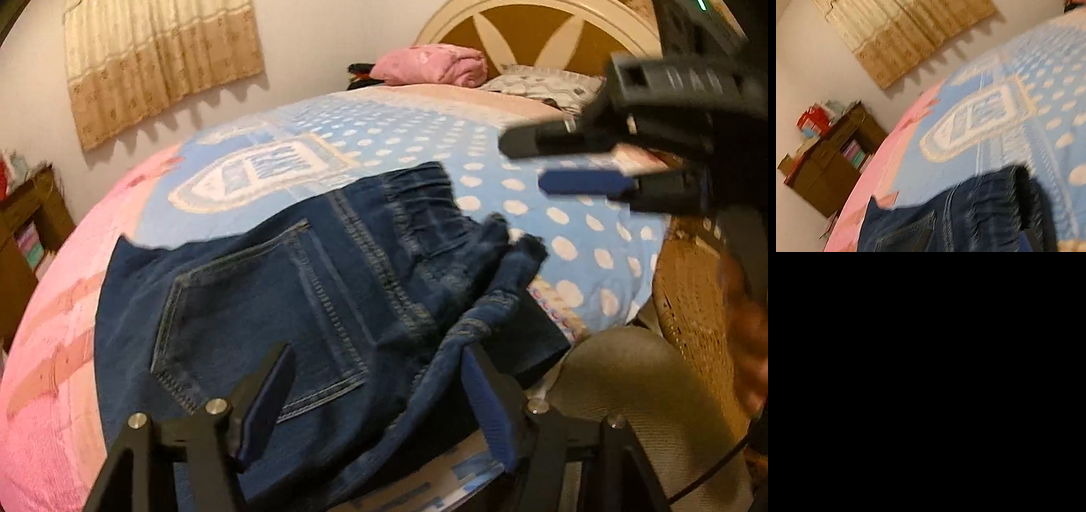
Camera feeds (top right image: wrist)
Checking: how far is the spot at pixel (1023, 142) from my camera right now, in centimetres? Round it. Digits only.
34
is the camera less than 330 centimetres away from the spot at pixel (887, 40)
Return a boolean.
true
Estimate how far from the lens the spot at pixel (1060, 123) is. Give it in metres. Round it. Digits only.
0.32
